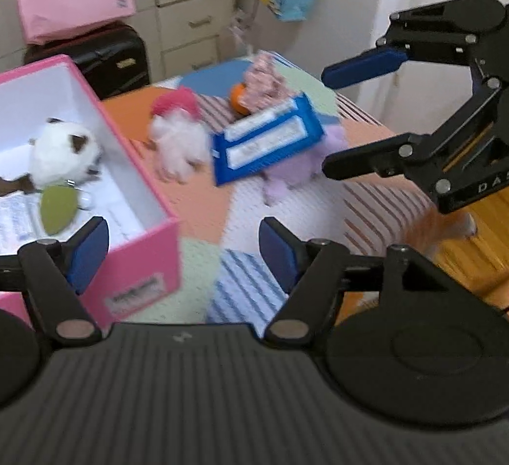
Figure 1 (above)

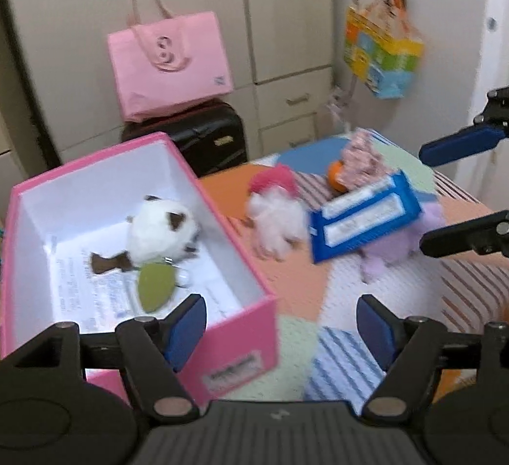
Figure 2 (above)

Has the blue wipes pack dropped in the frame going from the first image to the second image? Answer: yes
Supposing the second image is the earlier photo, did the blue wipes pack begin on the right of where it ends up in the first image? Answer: yes
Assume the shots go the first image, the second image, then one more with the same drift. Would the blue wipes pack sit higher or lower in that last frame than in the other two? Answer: lower
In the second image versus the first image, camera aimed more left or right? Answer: left
